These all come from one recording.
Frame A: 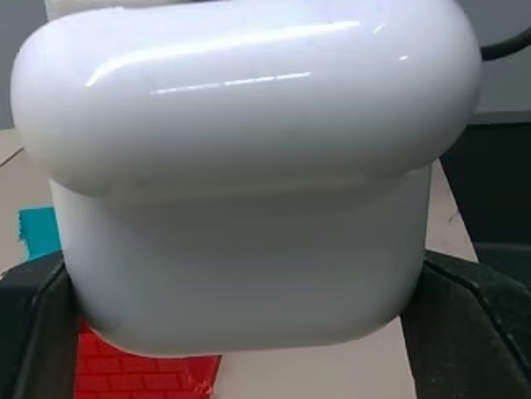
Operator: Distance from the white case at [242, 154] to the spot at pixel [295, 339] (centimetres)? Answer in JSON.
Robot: {"value_cm": 3.3}
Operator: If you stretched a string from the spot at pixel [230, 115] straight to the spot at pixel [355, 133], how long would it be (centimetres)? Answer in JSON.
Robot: {"value_cm": 1.3}
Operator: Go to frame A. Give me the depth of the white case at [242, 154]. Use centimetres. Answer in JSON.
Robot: {"value_cm": 6.9}
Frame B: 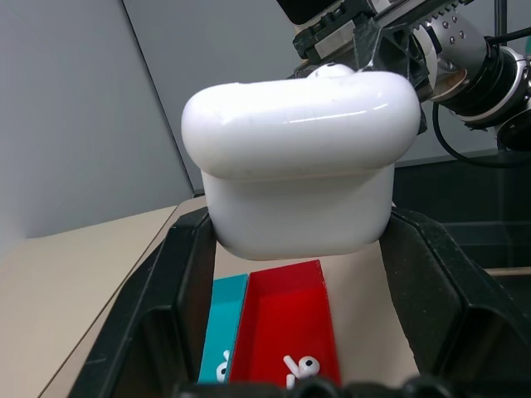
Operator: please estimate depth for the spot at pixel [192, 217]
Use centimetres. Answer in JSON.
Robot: {"value_cm": 8.7}
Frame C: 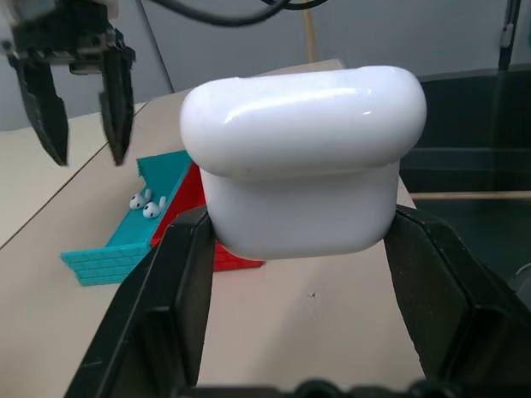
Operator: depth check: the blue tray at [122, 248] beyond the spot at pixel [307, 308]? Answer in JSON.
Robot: {"value": true}
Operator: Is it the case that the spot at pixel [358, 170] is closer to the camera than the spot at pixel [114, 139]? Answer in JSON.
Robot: {"value": true}
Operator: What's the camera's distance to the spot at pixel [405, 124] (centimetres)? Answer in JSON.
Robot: {"value_cm": 6.5}
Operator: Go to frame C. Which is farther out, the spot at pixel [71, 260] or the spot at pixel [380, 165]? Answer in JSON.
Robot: {"value": "spot at pixel [71, 260]"}
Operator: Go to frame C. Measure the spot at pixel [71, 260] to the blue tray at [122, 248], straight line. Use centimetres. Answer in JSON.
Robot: {"value_cm": 4.1}
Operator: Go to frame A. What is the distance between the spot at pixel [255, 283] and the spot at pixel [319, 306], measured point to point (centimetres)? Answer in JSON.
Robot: {"value_cm": 0.9}
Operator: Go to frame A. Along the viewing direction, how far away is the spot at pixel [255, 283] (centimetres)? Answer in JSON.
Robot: {"value_cm": 8.4}
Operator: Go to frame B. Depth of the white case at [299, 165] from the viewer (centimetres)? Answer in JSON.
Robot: {"value_cm": 6.8}
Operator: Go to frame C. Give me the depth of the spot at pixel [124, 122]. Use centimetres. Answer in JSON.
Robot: {"value_cm": 23.0}
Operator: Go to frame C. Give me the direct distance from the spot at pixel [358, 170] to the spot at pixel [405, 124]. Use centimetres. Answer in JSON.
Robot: {"value_cm": 1.4}
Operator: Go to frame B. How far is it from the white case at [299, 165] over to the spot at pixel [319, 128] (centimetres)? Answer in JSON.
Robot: {"value_cm": 0.9}
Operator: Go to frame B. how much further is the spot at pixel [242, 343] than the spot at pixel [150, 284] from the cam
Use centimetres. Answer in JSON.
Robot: {"value_cm": 20.0}
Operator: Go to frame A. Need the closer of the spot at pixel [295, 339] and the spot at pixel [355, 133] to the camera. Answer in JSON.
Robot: {"value": "spot at pixel [355, 133]"}
